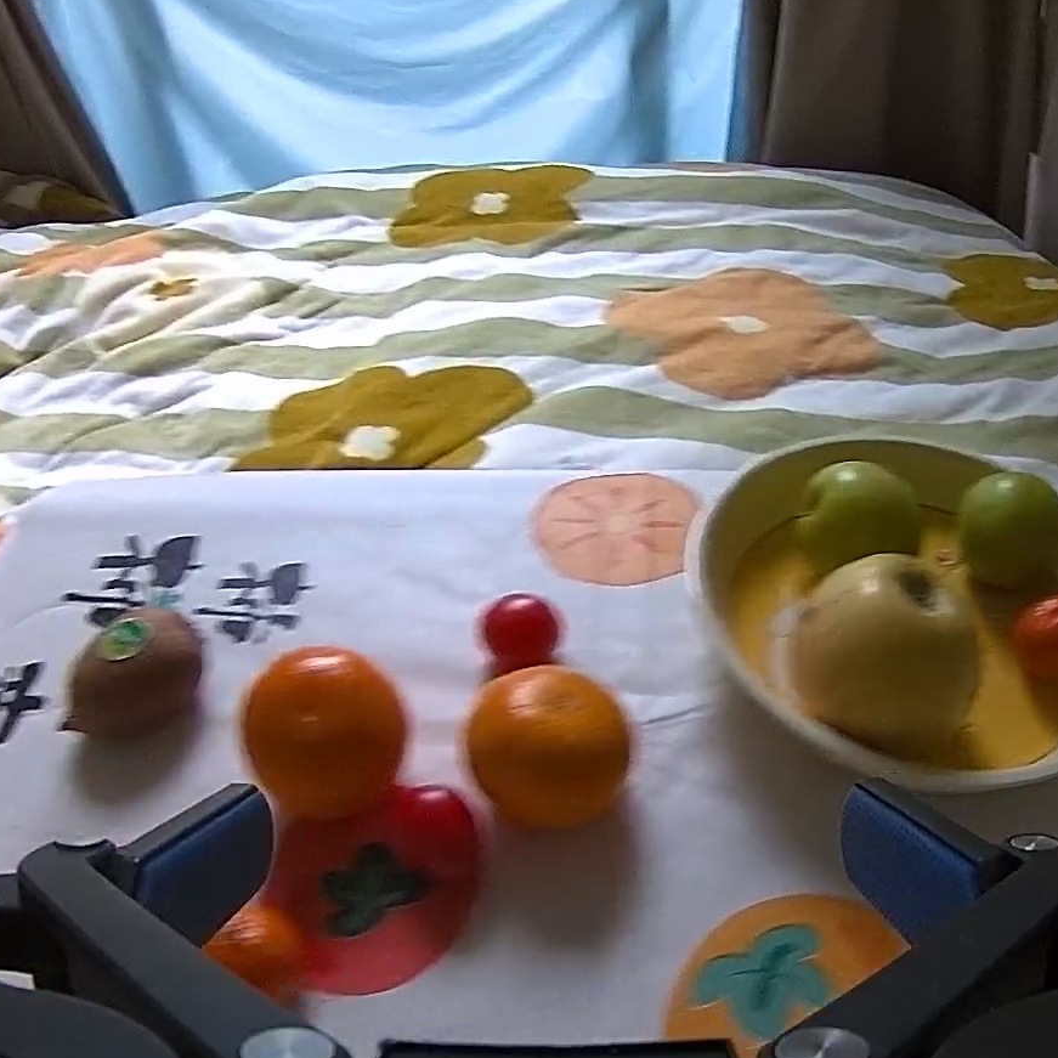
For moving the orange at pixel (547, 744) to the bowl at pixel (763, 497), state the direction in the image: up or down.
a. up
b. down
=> a. up
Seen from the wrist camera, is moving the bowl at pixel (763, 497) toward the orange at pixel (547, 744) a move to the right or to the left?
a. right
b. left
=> b. left
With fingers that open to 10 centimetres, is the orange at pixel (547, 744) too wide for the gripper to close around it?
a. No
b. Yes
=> a. No
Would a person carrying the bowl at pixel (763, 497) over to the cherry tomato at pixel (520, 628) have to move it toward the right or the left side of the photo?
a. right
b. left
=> b. left
